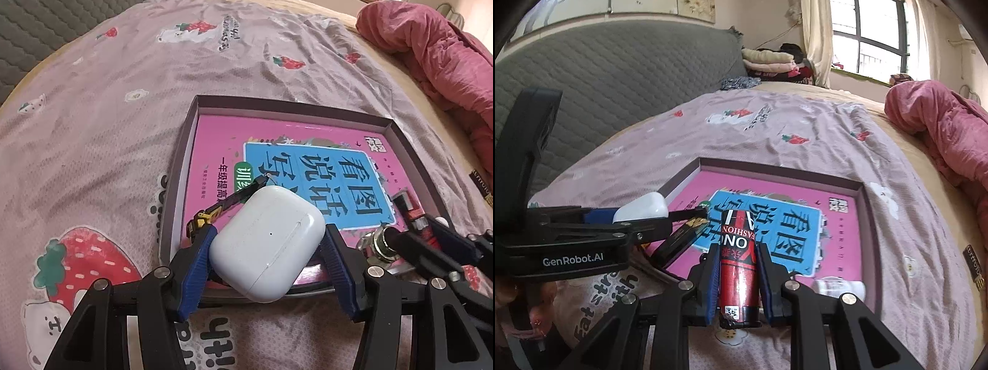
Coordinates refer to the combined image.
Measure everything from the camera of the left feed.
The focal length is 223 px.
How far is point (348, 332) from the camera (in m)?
0.151
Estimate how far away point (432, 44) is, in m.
0.562
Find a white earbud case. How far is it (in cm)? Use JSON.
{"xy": [271, 248], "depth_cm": 9.6}
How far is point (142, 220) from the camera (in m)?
0.173
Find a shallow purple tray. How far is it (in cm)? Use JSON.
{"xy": [293, 107], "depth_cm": 28.8}
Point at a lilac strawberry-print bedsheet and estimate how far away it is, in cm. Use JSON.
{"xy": [167, 85], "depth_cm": 29.9}
